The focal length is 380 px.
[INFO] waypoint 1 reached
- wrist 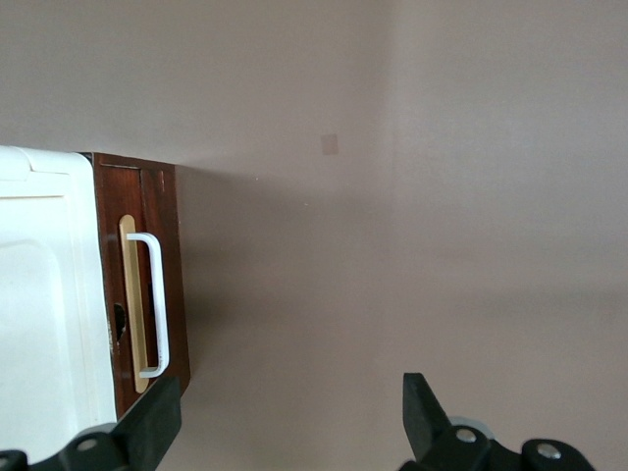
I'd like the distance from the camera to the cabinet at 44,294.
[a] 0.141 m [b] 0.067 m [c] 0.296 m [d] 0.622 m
c
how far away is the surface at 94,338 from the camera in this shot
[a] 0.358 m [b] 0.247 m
a
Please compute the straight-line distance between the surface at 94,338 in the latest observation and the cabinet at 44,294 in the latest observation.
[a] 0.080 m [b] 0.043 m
a
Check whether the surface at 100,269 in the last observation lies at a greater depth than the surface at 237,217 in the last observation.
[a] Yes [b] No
b
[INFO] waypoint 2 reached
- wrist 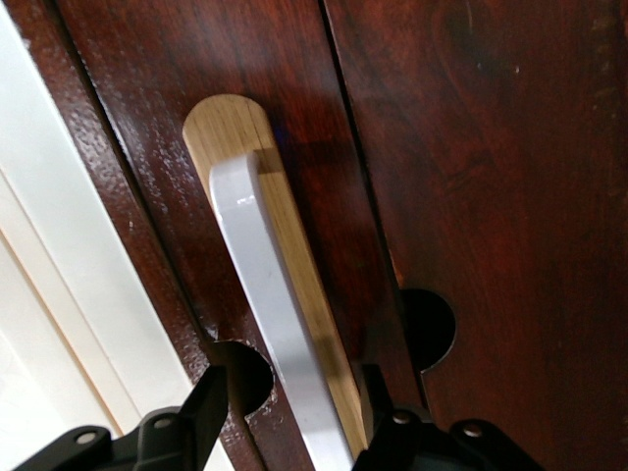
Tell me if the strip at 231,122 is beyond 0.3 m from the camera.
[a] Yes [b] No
b
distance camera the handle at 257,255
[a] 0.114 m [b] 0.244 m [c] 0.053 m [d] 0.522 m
a
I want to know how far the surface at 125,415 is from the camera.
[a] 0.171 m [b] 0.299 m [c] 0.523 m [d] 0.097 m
a
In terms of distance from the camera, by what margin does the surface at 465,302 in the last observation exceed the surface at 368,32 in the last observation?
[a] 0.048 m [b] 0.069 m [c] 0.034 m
c
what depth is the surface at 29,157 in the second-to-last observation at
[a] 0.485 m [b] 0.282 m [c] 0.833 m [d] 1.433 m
b
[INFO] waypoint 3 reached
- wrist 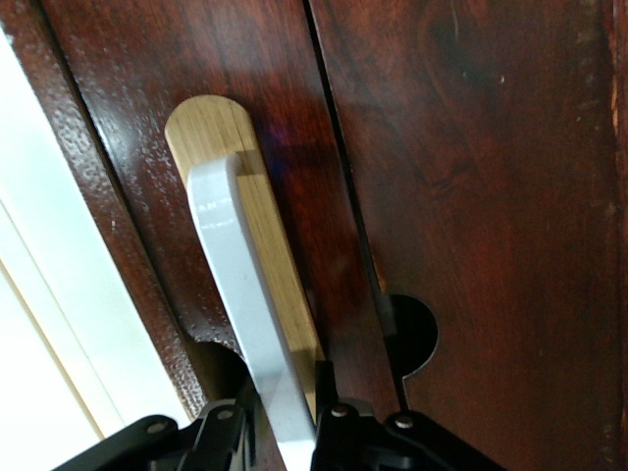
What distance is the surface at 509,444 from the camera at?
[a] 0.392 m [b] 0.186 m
b
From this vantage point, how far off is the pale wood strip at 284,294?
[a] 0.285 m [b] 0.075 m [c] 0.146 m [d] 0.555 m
c
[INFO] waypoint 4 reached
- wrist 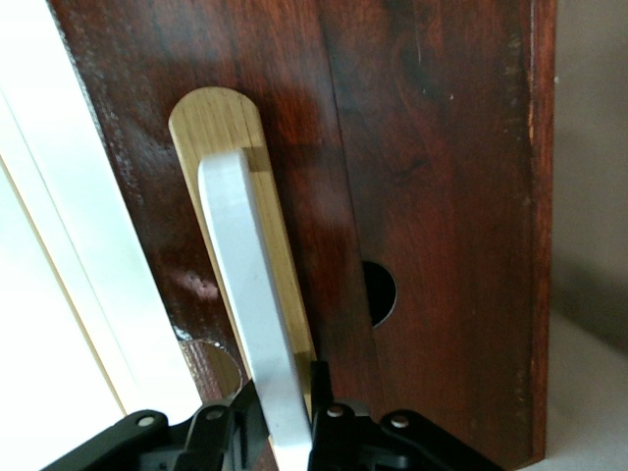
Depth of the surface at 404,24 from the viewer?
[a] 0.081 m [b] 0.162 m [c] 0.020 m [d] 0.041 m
b
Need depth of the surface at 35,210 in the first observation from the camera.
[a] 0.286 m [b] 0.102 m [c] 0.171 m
a
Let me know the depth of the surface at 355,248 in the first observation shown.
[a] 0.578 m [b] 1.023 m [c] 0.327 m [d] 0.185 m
a
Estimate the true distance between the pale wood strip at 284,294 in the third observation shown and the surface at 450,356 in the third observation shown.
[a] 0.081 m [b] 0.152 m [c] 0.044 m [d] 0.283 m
a
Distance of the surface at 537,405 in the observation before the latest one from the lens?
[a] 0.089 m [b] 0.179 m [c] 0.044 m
b
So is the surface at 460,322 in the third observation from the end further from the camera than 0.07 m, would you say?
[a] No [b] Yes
b
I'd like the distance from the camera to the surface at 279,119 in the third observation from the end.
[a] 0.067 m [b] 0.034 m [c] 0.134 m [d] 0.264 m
c
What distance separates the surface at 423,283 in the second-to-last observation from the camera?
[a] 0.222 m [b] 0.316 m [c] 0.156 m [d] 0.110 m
c
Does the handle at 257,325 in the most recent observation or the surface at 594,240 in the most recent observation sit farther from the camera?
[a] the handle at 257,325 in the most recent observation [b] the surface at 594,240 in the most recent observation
b
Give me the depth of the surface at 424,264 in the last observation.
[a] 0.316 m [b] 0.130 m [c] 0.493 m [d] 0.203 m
d
